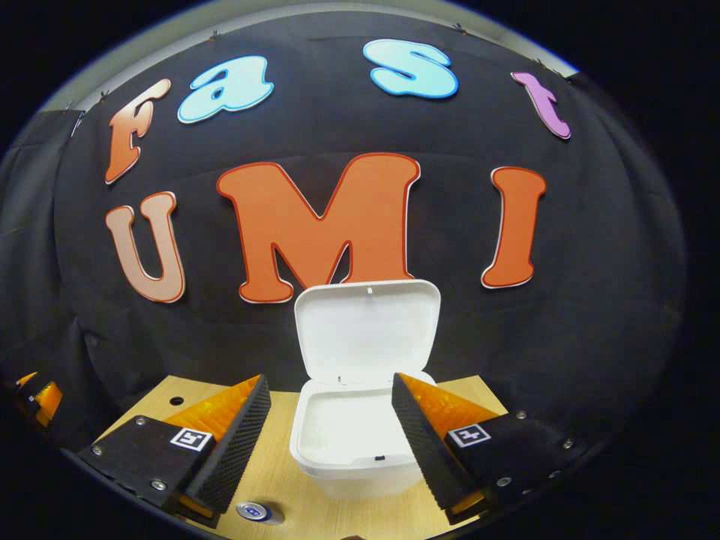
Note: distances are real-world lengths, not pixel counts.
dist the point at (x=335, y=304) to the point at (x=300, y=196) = 0.228 m
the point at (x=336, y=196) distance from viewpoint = 0.404 m
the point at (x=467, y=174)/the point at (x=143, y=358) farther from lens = the point at (x=143, y=358)
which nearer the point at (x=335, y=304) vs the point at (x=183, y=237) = the point at (x=335, y=304)
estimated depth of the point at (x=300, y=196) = 0.397 m
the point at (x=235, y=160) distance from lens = 0.364 m
